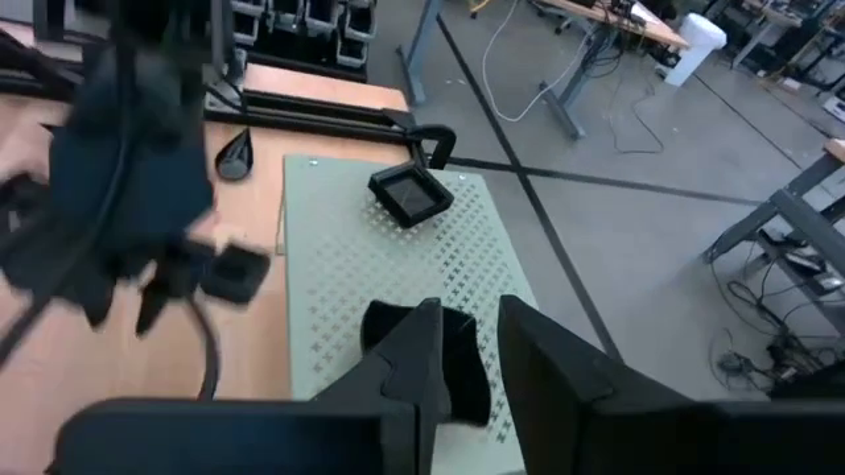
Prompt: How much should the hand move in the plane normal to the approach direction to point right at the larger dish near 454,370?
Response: 12 mm to the right; 148 mm down

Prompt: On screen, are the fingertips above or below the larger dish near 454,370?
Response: above

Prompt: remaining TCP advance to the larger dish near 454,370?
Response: 171 mm

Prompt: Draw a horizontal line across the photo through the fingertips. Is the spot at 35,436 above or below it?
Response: below

